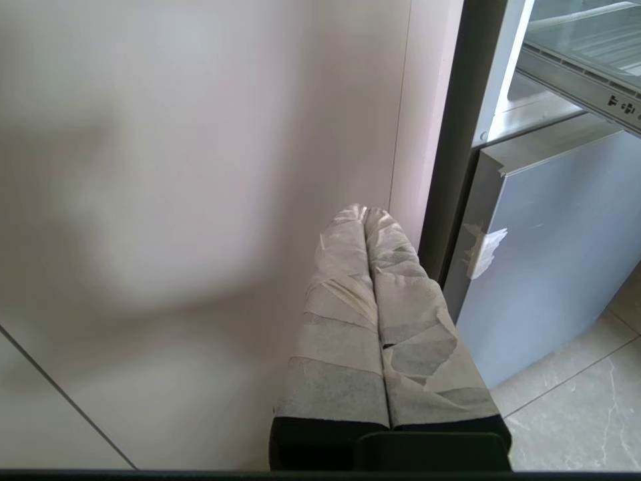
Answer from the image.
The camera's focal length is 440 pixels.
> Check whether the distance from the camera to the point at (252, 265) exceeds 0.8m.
No
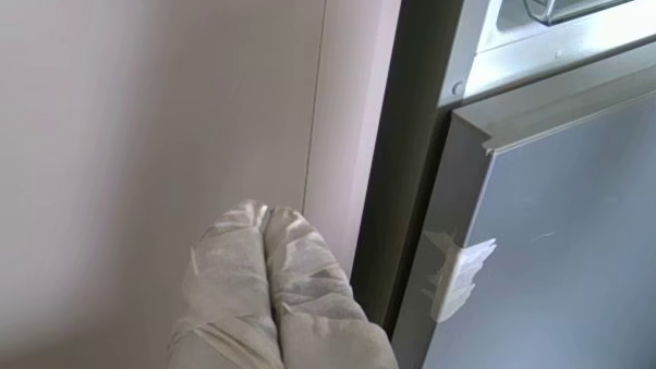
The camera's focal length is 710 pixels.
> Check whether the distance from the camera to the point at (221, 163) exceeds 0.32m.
Yes
